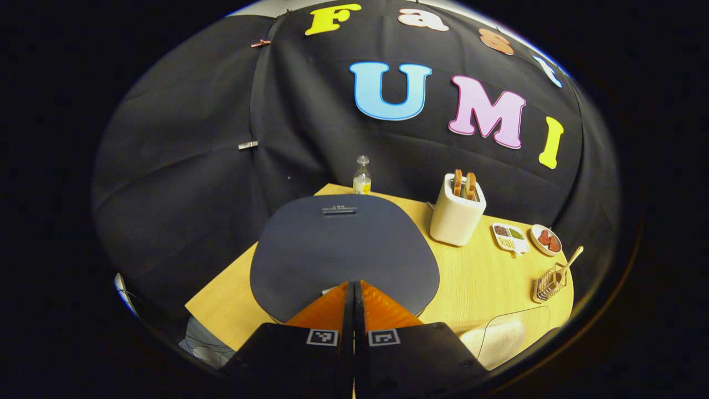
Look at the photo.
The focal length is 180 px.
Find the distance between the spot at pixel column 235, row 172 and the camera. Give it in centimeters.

68.8cm

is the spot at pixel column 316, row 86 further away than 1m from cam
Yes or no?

no

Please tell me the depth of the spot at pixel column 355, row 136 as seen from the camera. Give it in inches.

28.3in

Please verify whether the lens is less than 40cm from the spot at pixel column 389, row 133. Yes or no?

no

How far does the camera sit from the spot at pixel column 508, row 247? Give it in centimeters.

41.0cm

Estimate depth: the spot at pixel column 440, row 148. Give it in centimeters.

64.4cm

